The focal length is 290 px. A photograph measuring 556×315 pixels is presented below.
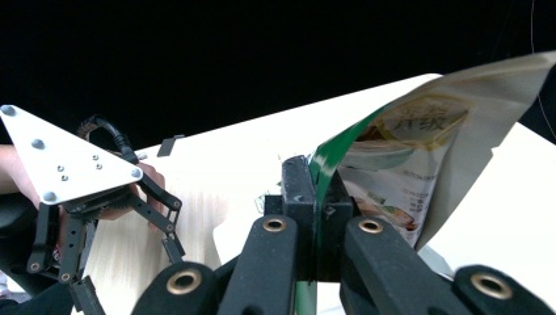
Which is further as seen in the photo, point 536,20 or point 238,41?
point 536,20

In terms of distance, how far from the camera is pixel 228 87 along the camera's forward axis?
3.157ft

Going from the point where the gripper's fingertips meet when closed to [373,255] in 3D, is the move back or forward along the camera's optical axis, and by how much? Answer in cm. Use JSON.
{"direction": "back", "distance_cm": 5.3}

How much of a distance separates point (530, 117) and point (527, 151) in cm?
103.3

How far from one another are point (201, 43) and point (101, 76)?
1.126 ft

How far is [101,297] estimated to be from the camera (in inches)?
11.93

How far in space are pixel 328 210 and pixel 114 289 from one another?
327 millimetres

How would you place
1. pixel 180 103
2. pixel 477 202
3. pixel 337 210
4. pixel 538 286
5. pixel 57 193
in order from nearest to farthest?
1. pixel 337 210
2. pixel 57 193
3. pixel 538 286
4. pixel 477 202
5. pixel 180 103

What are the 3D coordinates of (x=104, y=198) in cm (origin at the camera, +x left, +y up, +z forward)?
(14.7, -3.5, 24.0)

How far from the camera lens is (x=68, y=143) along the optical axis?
0.655 feet

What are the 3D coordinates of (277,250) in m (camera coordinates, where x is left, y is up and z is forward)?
(0.000, -0.020, 0.061)

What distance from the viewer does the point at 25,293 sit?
444 millimetres

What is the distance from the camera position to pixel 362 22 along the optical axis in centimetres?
91.2

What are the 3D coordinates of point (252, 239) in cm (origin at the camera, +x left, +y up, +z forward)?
(0.6, -1.9, 6.5)

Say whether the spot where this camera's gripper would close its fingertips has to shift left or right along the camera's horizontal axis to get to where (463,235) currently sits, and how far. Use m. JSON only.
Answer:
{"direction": "right", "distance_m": 0.185}

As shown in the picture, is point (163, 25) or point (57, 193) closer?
point (57, 193)

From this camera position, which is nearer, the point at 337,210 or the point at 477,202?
the point at 337,210

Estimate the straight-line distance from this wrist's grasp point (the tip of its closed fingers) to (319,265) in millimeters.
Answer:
42

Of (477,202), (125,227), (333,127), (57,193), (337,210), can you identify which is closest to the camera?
(337,210)

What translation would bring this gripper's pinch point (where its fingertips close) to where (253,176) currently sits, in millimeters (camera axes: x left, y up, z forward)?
(42, -20, 290)

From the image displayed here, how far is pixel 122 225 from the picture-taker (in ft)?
1.223

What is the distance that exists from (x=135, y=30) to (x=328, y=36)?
586 mm

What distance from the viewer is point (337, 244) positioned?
0.077m

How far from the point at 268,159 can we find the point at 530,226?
31.3cm

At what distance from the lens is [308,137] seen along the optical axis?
0.451 meters

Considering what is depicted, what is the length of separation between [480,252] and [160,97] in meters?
0.956

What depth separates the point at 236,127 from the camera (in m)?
0.498
